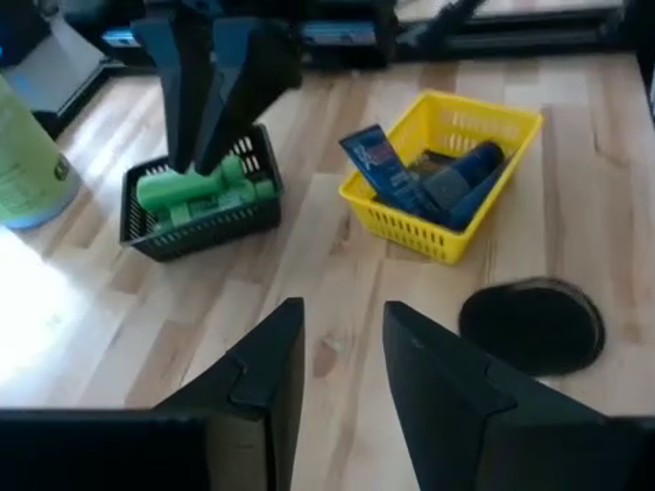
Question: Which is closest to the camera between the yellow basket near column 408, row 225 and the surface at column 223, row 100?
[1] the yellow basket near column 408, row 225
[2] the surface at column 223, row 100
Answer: 2

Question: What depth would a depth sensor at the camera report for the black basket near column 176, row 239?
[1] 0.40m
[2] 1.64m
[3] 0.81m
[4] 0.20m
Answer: 1

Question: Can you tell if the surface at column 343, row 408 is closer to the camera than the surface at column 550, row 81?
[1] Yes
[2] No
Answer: 1

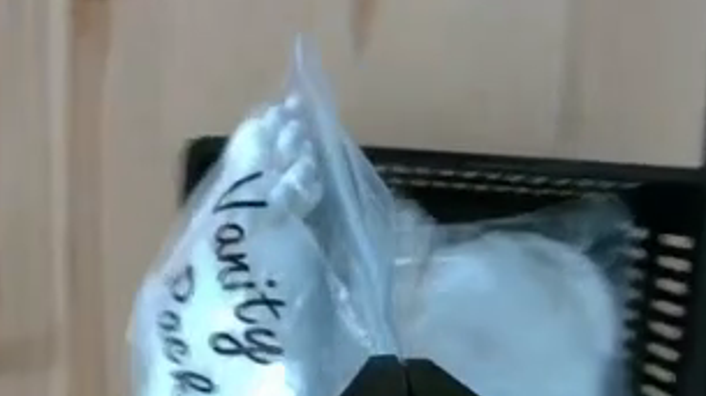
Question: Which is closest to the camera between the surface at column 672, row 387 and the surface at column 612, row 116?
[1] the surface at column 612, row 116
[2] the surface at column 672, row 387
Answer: 2

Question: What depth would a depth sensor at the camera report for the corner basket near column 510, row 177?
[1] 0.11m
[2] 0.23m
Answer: 2

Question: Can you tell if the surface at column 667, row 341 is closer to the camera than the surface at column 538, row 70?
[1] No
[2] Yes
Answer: 2

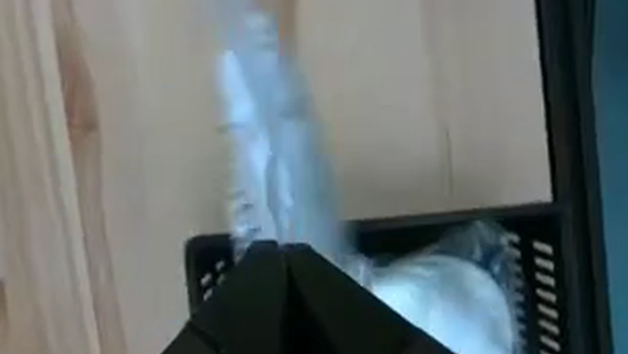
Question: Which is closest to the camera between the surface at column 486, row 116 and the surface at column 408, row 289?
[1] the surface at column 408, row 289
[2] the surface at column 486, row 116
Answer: 1

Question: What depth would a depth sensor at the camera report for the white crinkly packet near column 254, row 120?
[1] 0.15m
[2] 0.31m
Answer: 2

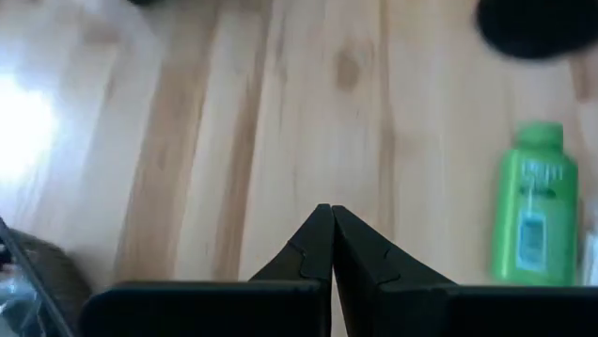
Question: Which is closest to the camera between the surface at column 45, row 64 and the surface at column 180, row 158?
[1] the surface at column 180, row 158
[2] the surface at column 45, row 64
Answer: 1

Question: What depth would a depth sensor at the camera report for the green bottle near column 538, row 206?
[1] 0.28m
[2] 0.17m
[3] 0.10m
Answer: 2

